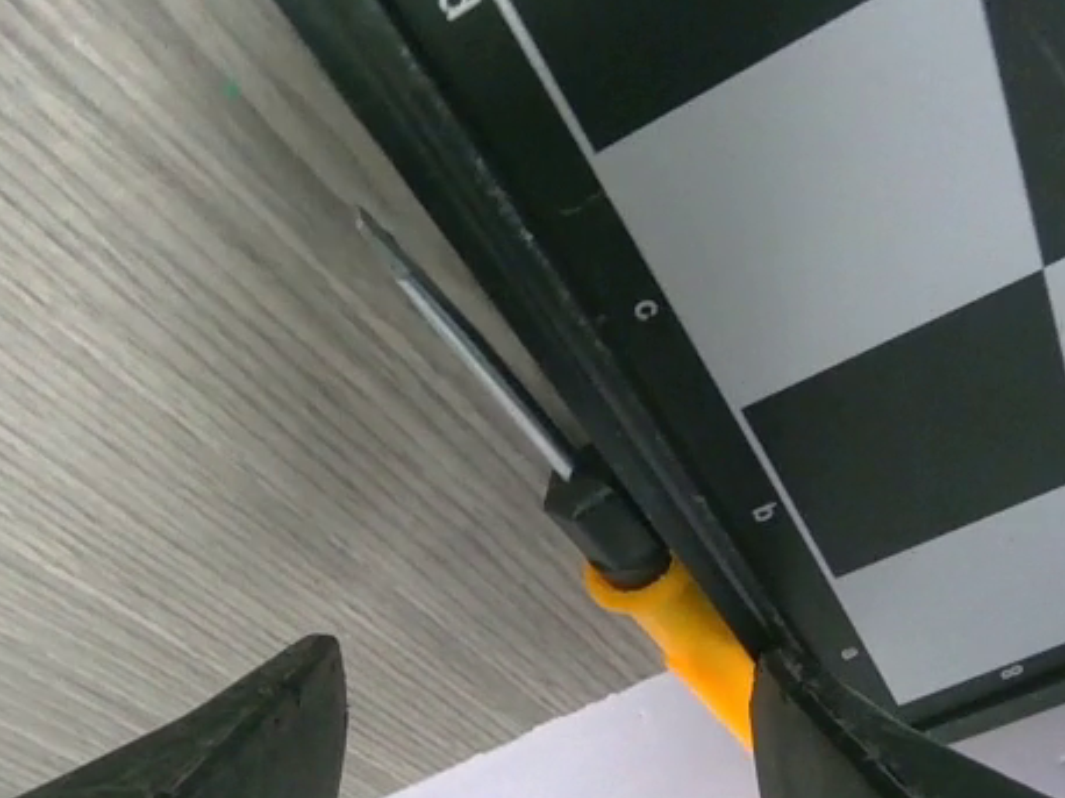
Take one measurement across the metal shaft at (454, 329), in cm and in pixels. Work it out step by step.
Actual span ≈ 4.3 cm
Opposite edges: (358, 216), (573, 469)
Span in pixels = √((573 - 358)² + (469 - 216)²) = 332 px
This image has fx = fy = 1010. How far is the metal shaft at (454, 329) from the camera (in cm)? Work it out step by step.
Distance from the camera = focal length · actual span / span in pixels = 1010 · 4.3 / 332 = 13.1 cm
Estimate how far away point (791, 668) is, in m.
0.13
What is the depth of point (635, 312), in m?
0.10
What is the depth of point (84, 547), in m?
0.15
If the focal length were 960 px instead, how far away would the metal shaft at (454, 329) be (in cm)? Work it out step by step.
Distance from the camera = focal length · actual span / span in pixels = 960 · 4.3 / 332 = 12.4 cm
